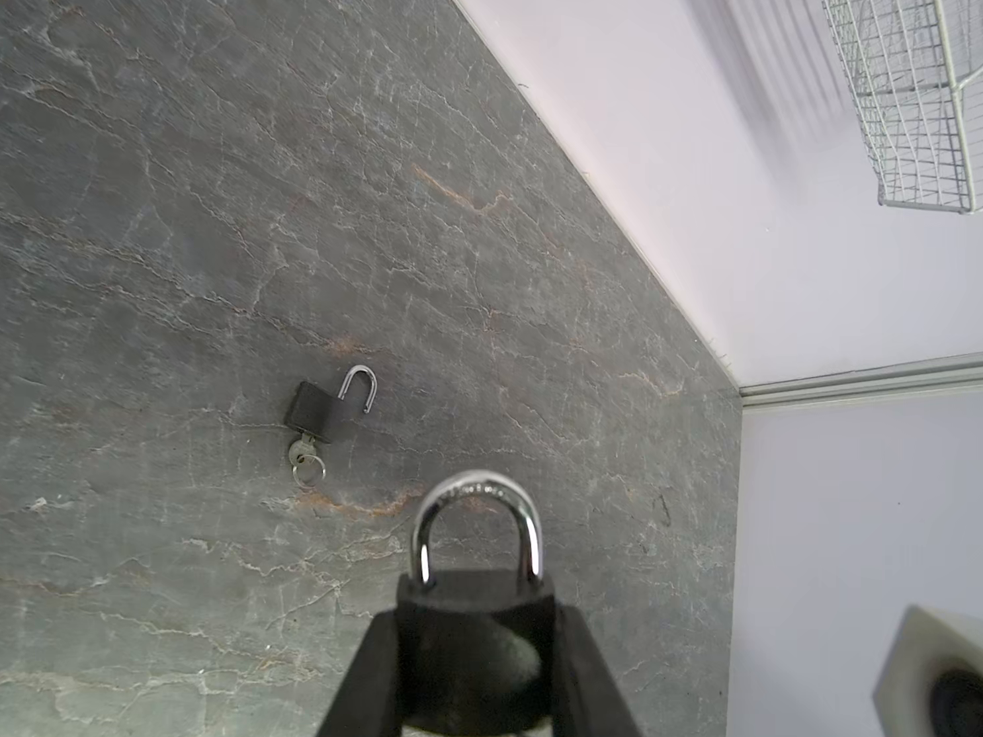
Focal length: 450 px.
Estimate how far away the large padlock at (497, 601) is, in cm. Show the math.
Actual size ≈ 3.1 cm
Edges: (395, 610), (553, 597)
Apparent size = sqrt((553 - 395)^2 + (610 - 597)^2) = 159 px
Depth = focal length * actual size / apparent size = 450 * 3.1 / 159 = 8.8 cm
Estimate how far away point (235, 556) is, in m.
0.256
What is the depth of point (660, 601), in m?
0.539
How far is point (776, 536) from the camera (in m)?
0.692
